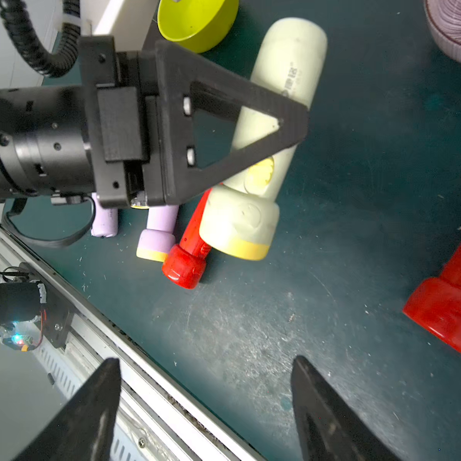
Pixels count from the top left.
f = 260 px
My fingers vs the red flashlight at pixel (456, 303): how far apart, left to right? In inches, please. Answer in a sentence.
With respect to the gripper tips, the lateral displacement of the red flashlight at pixel (456, 303) is 7in right.
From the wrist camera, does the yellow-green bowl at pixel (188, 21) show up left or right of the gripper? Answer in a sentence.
Measured against the claw, the yellow-green bowl at pixel (188, 21) lies left.
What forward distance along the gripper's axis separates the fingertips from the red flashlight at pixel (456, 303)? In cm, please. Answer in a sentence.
Counting only the direction the gripper points, the red flashlight at pixel (456, 303) is ahead of the jaw tips by 7cm.
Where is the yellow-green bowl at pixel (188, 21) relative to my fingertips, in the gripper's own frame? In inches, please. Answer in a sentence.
The hand-frame displacement from the fingertips to the yellow-green bowl at pixel (188, 21) is 1in left, 7in up and 15in forward.
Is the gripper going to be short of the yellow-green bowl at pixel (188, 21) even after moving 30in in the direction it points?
No.
